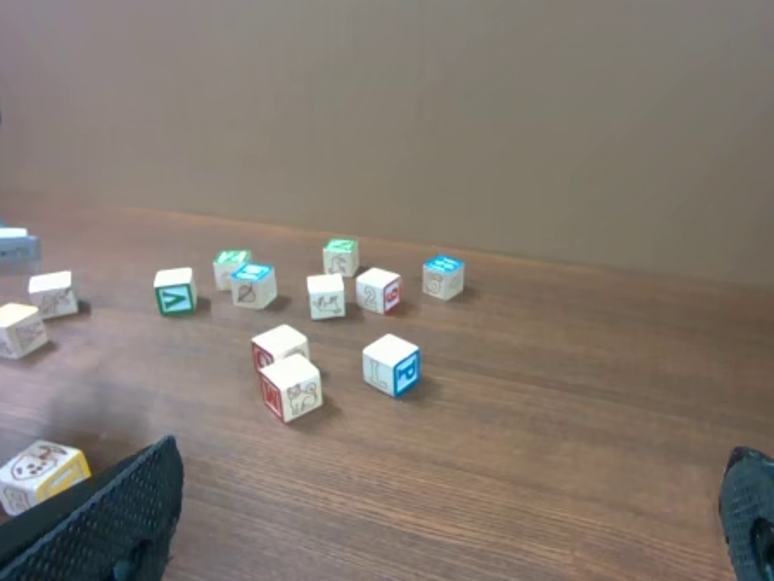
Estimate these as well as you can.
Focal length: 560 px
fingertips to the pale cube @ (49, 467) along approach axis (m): 0.15
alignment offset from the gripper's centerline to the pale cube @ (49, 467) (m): left 0.21 / down 0.15
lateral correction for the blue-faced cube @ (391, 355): left
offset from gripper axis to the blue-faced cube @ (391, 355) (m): left 0.05 / down 0.15
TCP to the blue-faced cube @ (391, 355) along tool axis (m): 0.26
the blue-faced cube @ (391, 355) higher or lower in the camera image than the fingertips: higher
